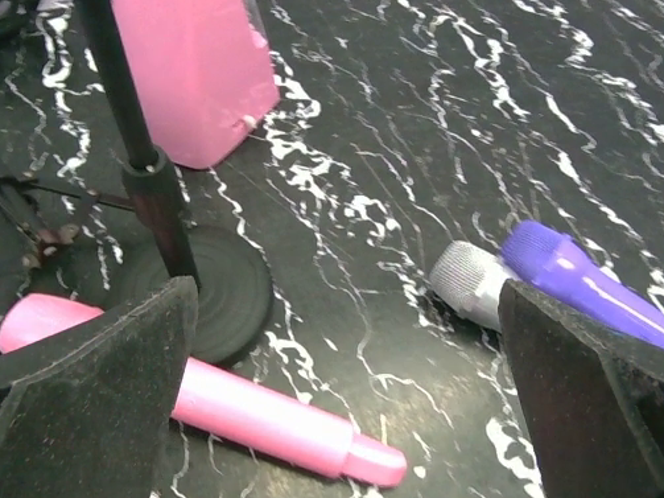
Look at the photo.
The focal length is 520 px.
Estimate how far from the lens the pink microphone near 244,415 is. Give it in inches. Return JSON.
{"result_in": 11.3}
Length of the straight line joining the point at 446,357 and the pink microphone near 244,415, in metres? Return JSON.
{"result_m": 0.141}
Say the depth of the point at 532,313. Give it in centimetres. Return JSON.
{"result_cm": 12.3}
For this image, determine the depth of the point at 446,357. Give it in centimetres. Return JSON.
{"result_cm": 34.9}
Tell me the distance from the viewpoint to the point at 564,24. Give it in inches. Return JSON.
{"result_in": 21.7}
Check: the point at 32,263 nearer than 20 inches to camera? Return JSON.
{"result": true}
